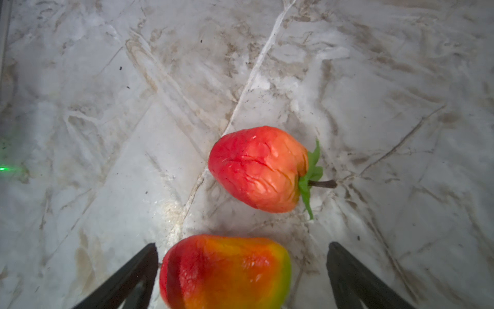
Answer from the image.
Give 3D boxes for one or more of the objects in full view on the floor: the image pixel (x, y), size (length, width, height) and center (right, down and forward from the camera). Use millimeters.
red strawberry: [265, 168], [73, 43, 47], [8, 10, 121] mm

